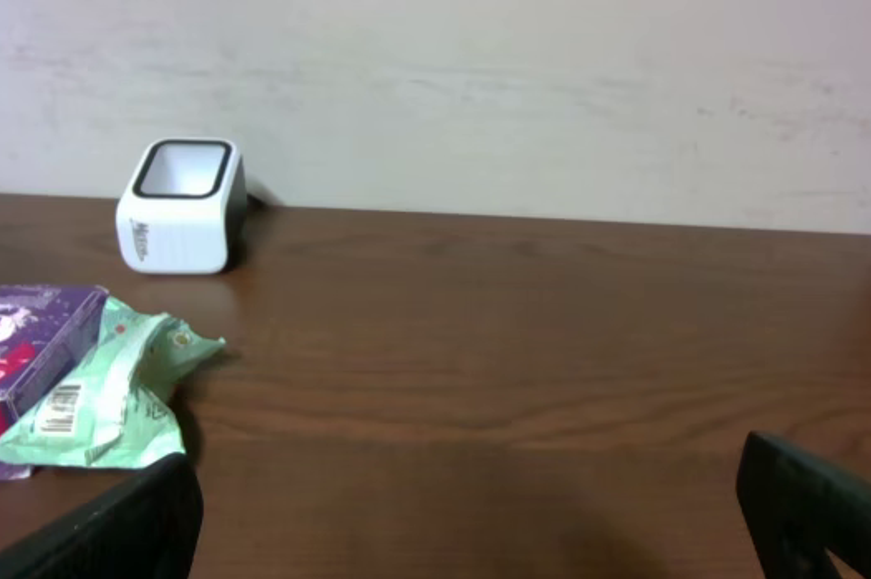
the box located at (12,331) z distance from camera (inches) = 11.5
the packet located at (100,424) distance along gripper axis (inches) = 5.7
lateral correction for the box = left
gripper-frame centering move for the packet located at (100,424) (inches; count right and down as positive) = [-7.1, 3.9]
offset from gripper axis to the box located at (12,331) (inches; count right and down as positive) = [-9.6, 2.7]
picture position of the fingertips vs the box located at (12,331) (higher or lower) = lower
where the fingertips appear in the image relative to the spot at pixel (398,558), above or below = above
